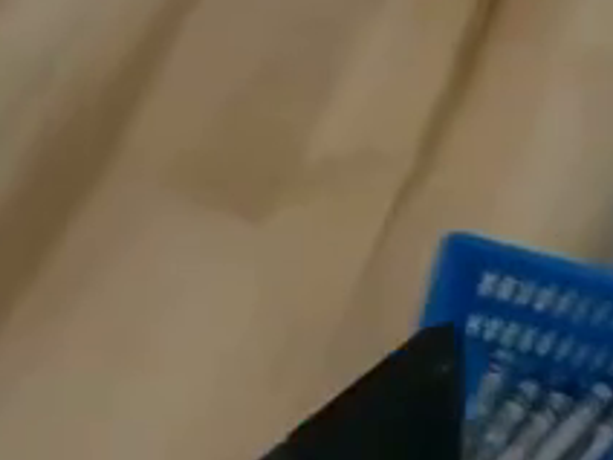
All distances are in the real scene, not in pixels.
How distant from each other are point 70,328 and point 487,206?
17.0 cm

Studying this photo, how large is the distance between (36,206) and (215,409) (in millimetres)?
113

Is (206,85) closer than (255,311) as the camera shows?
No

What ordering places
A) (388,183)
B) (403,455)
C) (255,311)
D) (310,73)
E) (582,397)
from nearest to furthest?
(403,455) < (582,397) < (255,311) < (388,183) < (310,73)

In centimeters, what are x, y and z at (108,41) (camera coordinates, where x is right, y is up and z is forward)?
(-8.6, 8.4, 44.5)

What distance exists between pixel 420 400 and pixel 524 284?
0.820 ft

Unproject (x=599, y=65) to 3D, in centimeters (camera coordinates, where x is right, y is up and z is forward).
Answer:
(14.4, 8.2, 44.4)

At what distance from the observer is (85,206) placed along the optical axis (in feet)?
1.30

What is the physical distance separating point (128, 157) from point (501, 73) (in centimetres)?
17.2

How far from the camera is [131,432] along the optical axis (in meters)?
0.34

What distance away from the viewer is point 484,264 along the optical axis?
0.32m

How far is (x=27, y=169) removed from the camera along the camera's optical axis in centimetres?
40.5

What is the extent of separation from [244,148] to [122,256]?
6.9cm

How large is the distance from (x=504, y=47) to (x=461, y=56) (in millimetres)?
24

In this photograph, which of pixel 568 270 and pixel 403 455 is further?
pixel 568 270

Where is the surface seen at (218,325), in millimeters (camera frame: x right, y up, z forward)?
(-31, -36, 366)

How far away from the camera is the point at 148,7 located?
45.7 cm

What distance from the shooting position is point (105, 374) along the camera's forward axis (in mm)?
356

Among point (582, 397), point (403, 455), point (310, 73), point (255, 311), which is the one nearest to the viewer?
point (403, 455)

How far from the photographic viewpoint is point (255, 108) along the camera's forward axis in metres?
0.42

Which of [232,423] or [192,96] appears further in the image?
[192,96]

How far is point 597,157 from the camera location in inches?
16.24

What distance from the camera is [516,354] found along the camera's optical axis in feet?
1.15
